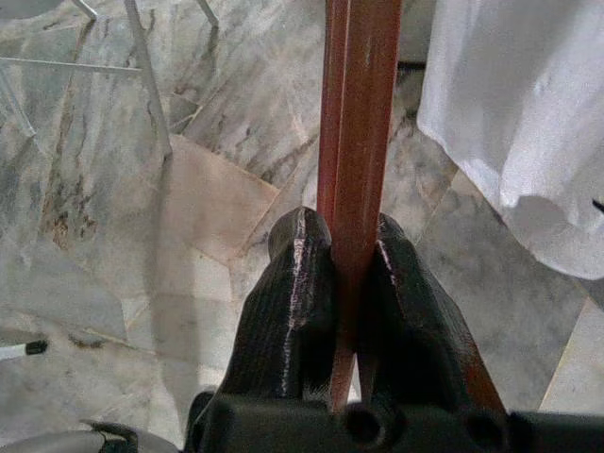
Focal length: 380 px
Depth-wise, of the spot at (209,110) and the spot at (522,261), the nearer is the spot at (522,261).
Looking at the spot at (61,43) and the spot at (532,351), the camera sits closer to the spot at (532,351).
The photo places the spot at (576,260) at a depth of 0.55 m.
The spot at (553,341) sits 0.64 m from the camera.
Measured from the camera, the spot at (132,375) is 0.70 m away.
